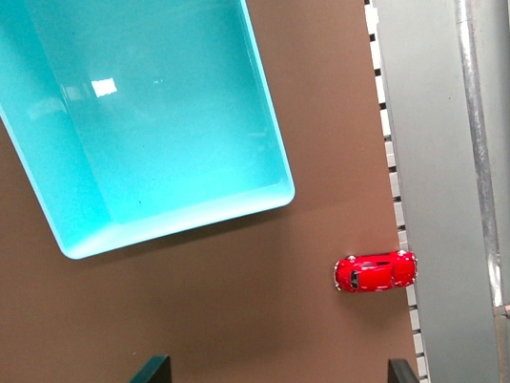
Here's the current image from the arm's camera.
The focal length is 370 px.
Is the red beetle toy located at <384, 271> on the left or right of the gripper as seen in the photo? right
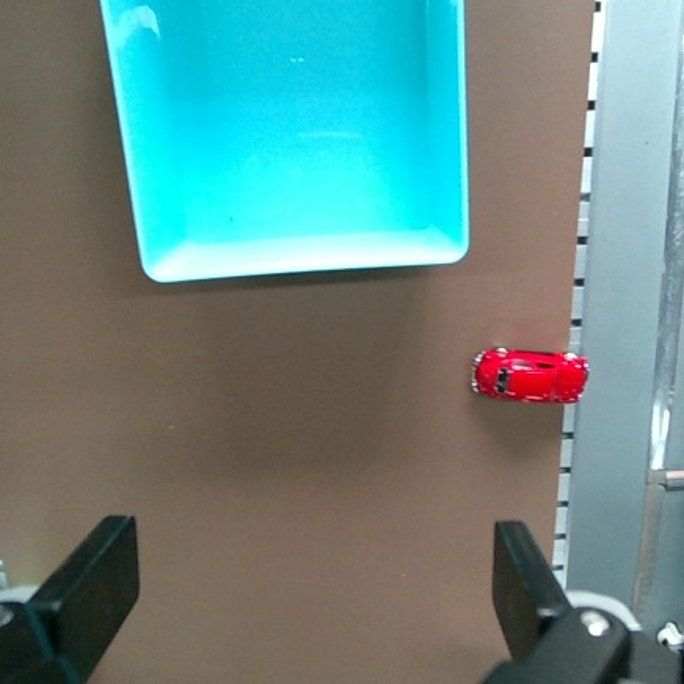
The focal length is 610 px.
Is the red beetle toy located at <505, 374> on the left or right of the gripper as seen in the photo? right
